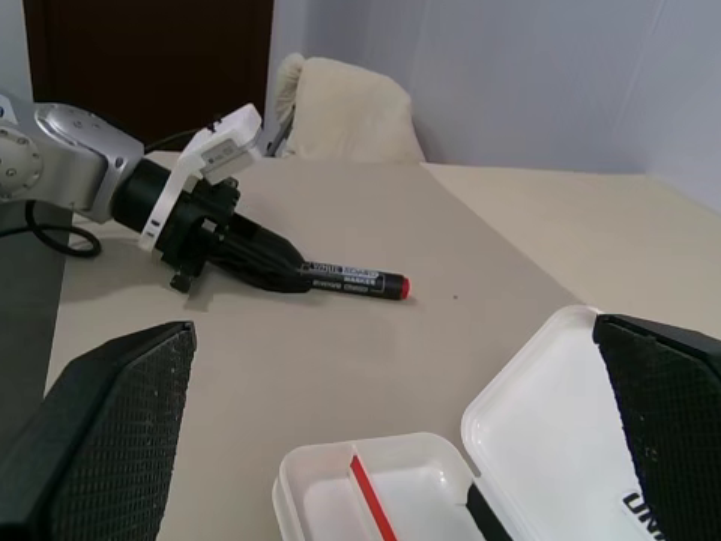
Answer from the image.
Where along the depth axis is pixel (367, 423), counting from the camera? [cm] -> Estimated at 33.5 cm.
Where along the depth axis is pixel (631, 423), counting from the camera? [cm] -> Estimated at 9.1 cm.
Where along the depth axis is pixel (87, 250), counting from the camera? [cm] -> Estimated at 44.0 cm.
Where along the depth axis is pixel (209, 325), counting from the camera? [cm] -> Estimated at 40.0 cm.
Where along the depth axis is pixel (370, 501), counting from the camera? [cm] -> Estimated at 27.3 cm.
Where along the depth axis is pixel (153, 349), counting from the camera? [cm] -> Estimated at 8.2 cm.
